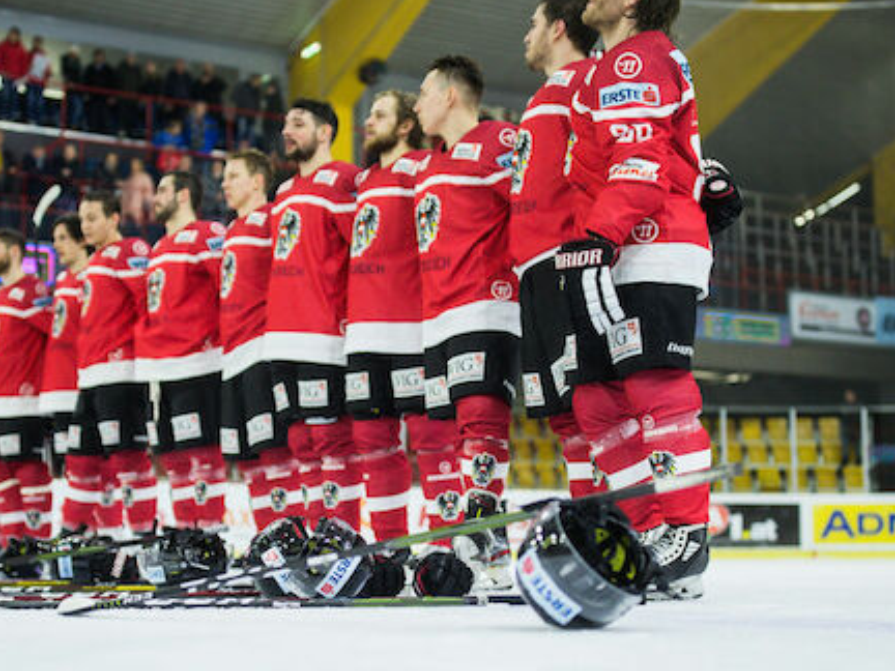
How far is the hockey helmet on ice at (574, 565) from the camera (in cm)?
279.1
